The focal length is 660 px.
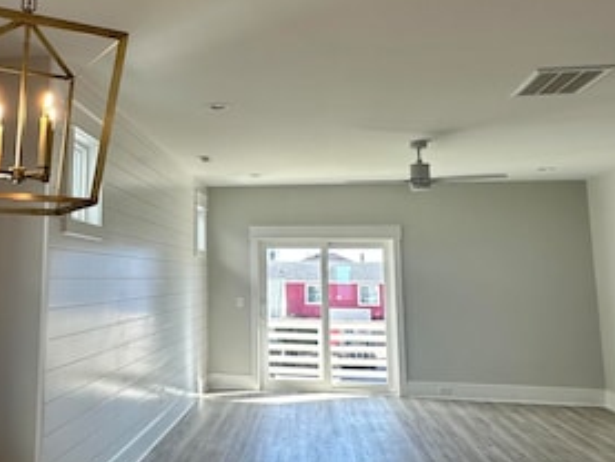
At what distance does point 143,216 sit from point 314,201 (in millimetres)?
3911

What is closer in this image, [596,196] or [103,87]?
[103,87]

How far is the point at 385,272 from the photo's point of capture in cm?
913

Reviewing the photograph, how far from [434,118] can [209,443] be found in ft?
11.3

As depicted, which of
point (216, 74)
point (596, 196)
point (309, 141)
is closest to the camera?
point (216, 74)

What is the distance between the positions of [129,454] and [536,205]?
6.06 metres

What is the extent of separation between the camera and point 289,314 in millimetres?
9137

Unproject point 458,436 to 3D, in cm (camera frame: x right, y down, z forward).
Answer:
(135, 193, 697)

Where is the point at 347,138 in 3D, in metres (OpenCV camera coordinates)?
(0.31, -0.83, 5.96)

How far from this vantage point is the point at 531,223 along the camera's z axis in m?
9.00

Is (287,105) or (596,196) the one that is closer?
(287,105)

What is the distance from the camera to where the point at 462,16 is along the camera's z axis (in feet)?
10.7

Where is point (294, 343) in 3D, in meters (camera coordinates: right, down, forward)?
(-0.25, 1.47, 9.11)

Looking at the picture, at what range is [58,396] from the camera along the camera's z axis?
11.9 ft

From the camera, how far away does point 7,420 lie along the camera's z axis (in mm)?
3336

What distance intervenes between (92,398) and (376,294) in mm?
5404

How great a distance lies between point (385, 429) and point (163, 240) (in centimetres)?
293

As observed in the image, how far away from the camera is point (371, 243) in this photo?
29.9 ft

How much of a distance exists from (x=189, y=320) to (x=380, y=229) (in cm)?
283

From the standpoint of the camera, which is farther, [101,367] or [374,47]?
[101,367]

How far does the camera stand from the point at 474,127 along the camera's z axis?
5.70 meters

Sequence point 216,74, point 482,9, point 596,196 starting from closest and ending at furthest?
point 482,9, point 216,74, point 596,196

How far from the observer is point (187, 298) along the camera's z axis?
7.58 meters
